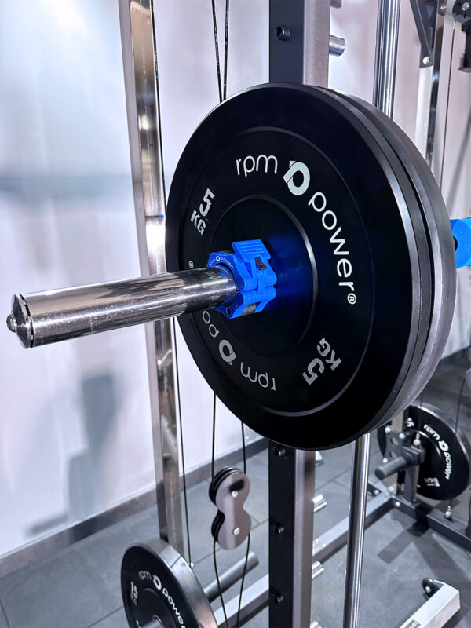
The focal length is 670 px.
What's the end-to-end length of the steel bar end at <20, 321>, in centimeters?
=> Approximately 5.2 cm.
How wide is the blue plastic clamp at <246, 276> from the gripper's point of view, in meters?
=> Approximately 0.083 m.
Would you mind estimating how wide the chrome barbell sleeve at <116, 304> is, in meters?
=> Approximately 0.046 m.
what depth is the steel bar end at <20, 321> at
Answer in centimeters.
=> Approximately 63.4 cm.
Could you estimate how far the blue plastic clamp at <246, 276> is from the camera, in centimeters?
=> Approximately 77.3 cm.
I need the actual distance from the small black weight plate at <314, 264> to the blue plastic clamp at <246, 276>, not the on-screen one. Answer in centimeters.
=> Approximately 8.1 cm.
